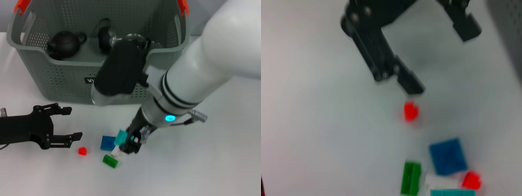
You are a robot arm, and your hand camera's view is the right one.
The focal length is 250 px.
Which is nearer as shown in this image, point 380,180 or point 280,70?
point 380,180

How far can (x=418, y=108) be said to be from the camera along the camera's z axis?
11.02 inches

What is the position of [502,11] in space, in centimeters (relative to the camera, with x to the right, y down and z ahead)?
(11.5, -9.4, 26.6)

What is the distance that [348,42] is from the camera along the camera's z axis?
0.306 metres

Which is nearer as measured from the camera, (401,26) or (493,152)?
(493,152)

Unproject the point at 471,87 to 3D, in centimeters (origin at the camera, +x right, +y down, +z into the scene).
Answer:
(8.9, -1.3, 28.6)

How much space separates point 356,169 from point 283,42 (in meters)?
0.178

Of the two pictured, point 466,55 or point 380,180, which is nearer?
point 380,180

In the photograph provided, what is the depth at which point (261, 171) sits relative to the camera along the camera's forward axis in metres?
0.261

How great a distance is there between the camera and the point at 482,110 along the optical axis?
27.8 cm

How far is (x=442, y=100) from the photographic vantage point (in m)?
0.282

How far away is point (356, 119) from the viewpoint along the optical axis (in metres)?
0.277

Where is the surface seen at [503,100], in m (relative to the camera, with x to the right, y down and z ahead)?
(0.124, 0.001, 0.281)

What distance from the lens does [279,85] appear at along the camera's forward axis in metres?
0.291

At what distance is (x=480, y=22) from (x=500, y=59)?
55mm

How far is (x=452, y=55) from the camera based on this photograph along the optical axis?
0.299 metres

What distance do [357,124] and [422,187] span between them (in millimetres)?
95

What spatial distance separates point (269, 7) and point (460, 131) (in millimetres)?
285

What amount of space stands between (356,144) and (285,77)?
118mm

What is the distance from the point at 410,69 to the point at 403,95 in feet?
0.111

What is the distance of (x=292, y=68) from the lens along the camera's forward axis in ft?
0.974
